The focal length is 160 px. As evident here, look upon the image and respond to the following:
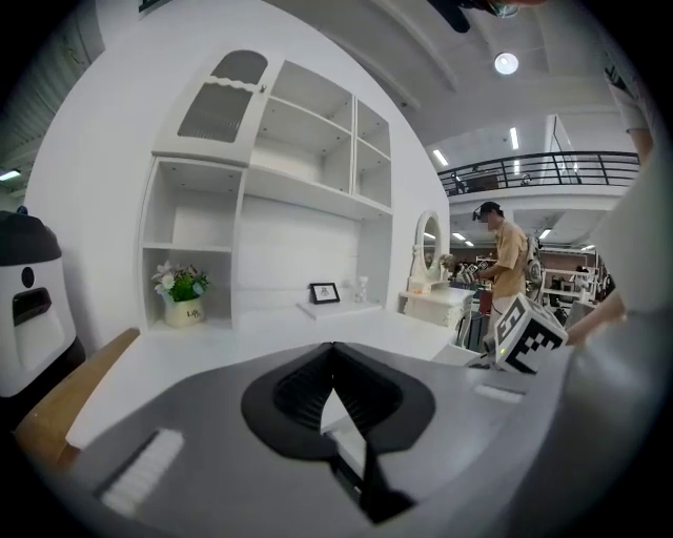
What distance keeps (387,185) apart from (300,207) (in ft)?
1.595

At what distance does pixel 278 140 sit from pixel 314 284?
0.758 metres

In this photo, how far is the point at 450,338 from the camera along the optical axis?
45.4 cm

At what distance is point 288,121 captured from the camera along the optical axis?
518mm

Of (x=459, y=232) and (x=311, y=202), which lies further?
(x=459, y=232)

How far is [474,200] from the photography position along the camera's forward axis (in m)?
3.036

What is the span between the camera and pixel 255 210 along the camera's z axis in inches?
25.12

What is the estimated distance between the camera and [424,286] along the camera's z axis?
1256 mm

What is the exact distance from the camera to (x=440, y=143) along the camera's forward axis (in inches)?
148.00

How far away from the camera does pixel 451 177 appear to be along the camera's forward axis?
12.151 feet

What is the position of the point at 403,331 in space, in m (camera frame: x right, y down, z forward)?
(0.255, 0.237, 0.527)

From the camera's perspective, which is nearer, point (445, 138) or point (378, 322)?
point (378, 322)

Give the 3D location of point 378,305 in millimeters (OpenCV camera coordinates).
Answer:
(241, 208, 819)

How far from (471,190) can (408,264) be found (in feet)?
13.914

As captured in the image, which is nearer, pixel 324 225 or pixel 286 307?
pixel 286 307

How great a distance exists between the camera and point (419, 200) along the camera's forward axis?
4.713 feet

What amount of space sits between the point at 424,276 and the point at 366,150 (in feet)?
4.175

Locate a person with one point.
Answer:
(508, 263)
